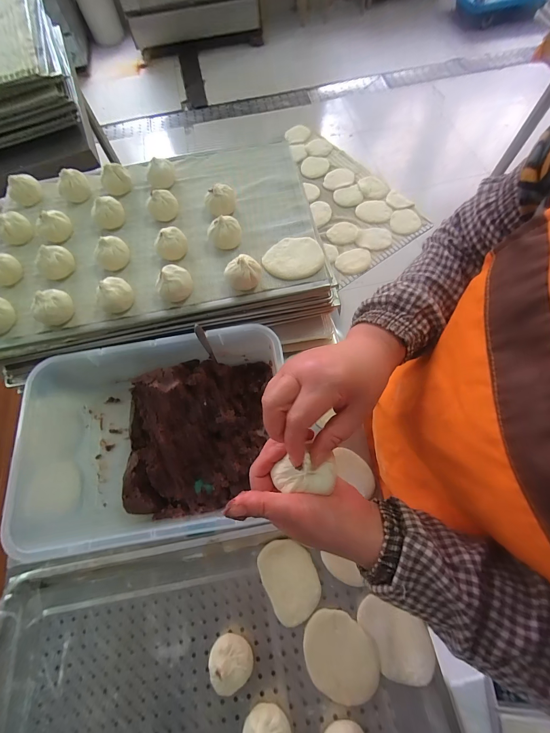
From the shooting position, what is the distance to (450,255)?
0.980ft

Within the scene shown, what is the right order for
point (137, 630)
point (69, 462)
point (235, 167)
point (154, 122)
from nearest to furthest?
point (137, 630)
point (69, 462)
point (235, 167)
point (154, 122)

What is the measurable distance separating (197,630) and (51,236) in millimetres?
694

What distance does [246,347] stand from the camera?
1.659ft

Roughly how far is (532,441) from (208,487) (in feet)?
1.47

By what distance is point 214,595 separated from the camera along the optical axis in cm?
44.2

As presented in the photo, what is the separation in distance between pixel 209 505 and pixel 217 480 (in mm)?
38

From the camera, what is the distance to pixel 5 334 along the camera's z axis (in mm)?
493

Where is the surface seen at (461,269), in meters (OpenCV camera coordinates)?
(0.181, -0.094, 0.291)

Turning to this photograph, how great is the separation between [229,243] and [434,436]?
17.14 inches

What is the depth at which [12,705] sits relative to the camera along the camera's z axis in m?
0.41

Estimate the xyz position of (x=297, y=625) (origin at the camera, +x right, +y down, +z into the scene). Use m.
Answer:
(0.030, 0.357, 0.412)

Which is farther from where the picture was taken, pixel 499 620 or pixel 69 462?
pixel 69 462

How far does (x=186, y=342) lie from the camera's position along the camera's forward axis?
472mm

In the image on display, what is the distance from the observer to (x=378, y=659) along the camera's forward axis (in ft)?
1.25

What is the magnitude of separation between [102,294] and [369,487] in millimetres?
511

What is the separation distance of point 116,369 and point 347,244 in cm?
67.4

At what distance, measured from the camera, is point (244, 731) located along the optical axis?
1.182 ft

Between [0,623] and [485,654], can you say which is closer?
[485,654]

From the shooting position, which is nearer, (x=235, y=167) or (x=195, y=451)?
(x=195, y=451)

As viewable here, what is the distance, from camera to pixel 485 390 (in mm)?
202

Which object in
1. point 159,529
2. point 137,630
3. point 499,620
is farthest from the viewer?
point 137,630

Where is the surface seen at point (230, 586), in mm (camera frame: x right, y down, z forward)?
(-66, 327, 445)
